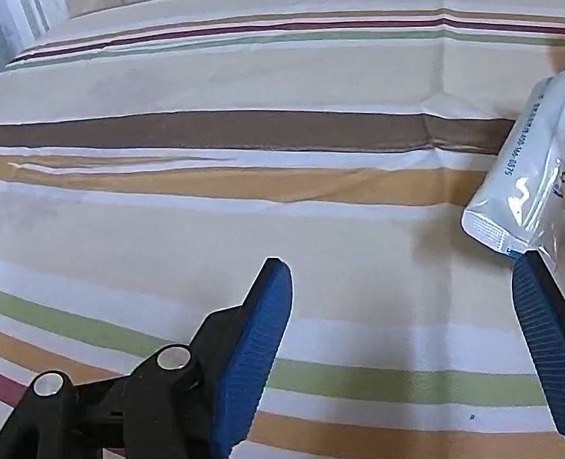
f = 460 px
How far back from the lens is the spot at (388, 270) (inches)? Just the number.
6.8
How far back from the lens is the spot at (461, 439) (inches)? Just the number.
4.9
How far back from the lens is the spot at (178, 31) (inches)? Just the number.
14.6
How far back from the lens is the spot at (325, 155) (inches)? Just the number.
8.8
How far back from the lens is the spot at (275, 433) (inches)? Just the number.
5.5
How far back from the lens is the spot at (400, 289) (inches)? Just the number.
6.5
